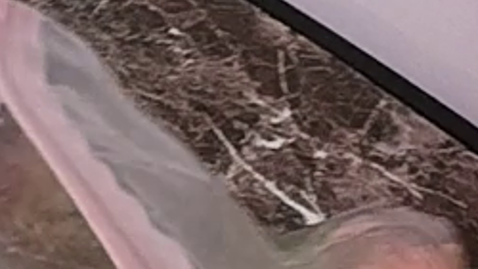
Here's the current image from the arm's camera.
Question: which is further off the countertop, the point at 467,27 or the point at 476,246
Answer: The point at 467,27.

